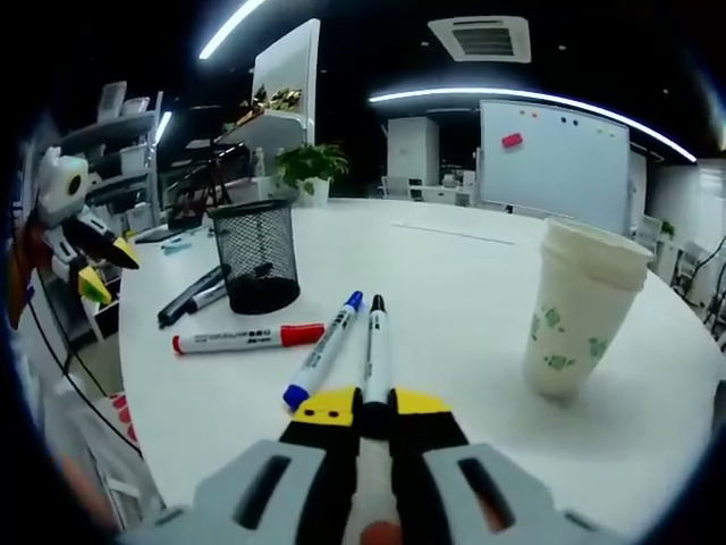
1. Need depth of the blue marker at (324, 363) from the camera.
13.9 cm
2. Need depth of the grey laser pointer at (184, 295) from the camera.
20.7 cm
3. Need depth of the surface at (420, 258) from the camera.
35.2 cm
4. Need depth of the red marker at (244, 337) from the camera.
15.5 cm
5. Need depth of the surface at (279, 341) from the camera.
16.1 cm
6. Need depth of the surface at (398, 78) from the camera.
288.4 cm
